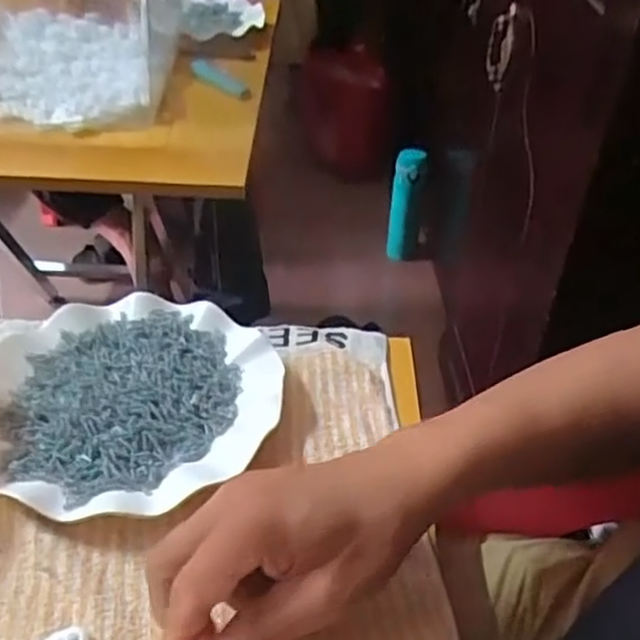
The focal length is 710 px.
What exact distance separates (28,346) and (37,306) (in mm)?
1007

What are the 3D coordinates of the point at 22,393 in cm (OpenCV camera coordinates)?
(-18.3, 4.8, 44.2)

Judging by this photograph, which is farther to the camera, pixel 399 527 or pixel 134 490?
pixel 134 490

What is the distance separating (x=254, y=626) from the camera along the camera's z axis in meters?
0.293

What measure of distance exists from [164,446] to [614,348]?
0.269m

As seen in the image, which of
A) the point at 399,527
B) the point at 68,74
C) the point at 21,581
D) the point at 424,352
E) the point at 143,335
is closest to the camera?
the point at 399,527

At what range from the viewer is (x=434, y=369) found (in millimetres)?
1487

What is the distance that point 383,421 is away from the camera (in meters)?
0.455

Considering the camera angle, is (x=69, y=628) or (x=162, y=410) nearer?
(x=69, y=628)

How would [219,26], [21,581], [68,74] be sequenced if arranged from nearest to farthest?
[21,581], [68,74], [219,26]

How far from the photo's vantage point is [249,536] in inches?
11.07

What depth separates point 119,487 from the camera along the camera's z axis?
384 mm

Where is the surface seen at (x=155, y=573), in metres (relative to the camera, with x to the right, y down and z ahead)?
(-0.074, 0.115, 0.310)

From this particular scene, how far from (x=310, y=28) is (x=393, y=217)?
0.874 m

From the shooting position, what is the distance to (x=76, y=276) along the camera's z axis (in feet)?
4.403

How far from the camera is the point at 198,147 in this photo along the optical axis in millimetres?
814

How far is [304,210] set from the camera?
202.2 centimetres

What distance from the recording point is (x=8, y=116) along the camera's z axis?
78.1cm

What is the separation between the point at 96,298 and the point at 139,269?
10.1 cm

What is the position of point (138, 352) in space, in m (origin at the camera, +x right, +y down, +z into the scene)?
(-0.118, 0.024, 0.469)

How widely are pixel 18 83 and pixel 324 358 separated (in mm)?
529

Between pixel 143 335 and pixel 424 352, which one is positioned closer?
pixel 143 335
